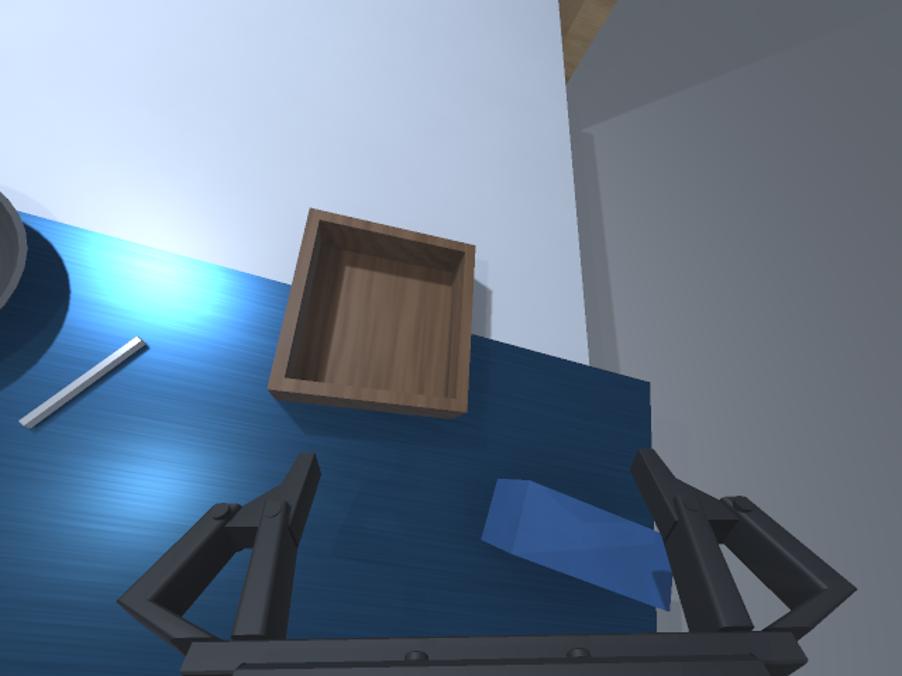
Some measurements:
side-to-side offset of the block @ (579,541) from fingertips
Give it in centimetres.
right: 5.6 centimetres
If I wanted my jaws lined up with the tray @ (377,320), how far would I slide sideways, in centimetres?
left: 5.3 centimetres
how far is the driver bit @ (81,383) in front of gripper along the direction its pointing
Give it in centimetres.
5.6 centimetres
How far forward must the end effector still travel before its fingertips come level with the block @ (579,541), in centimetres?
1.4 centimetres
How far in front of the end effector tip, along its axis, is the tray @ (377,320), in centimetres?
11.8 centimetres
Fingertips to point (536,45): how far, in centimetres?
41.8 centimetres
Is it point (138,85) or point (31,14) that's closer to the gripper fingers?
point (138,85)
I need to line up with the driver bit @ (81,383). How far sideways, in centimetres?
left: 18.5 centimetres
